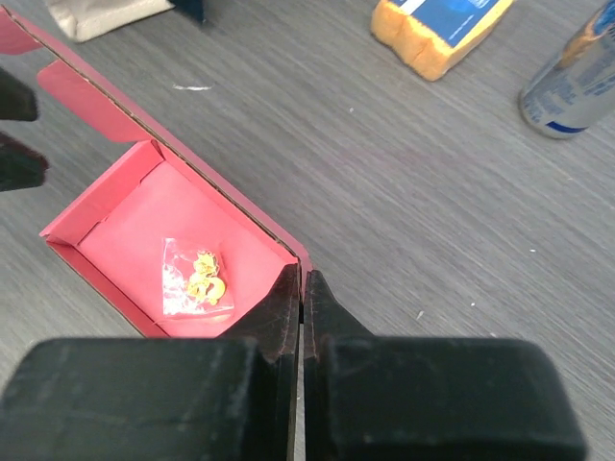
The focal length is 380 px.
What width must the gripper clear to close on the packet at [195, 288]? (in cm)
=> Probably around 3.6 cm.
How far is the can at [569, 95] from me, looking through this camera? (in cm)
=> Estimated at 23.5 cm.
